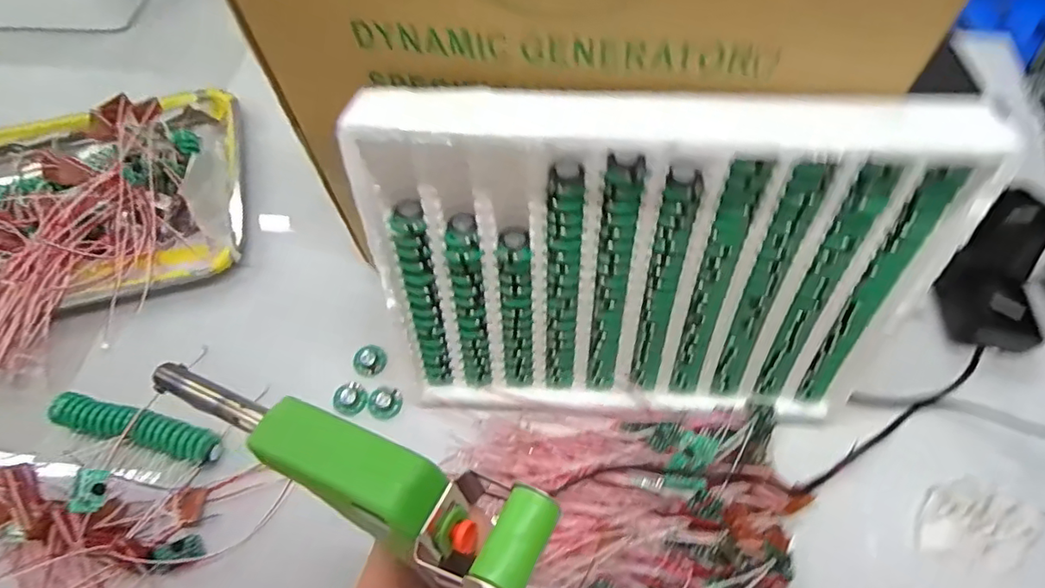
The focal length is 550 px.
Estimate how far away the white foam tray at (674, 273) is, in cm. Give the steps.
Endpoints: (344, 169), (1009, 181)
True size: about 43.9 cm
Apparent size = sqrt((1009 - 344)^2 + (181 - 169)^2) = 665 px
Distance from the camera = focal length * true size / apparent size = 550 * 43.9 / 665 = 36.3 cm
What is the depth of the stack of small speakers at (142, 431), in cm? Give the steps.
Endpoints: (50, 404), (220, 450)
True size: about 14.7 cm
Apparent size = sqrt((220 - 50)^2 + (450 - 404)^2) = 176 px
Distance from the camera = focal length * true size / apparent size = 550 * 14.7 / 176 = 45.9 cm
